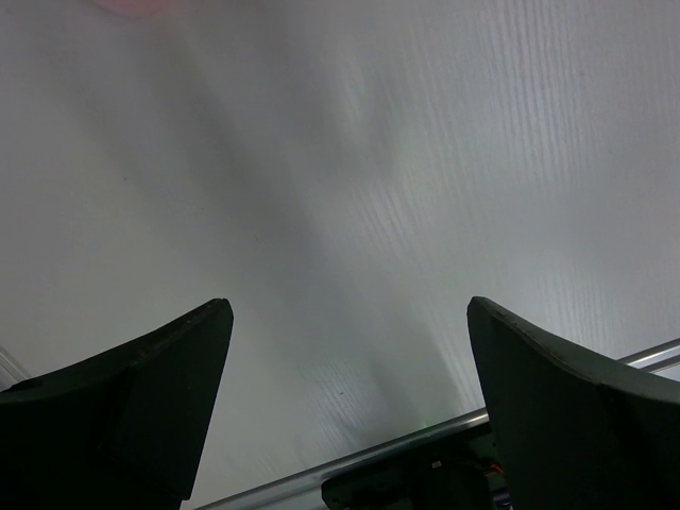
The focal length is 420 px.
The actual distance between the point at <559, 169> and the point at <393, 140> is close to 0.102 meters.
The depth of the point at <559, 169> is 0.243 meters.
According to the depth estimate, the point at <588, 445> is 0.074 meters from the camera.
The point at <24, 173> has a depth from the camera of 0.220 meters.
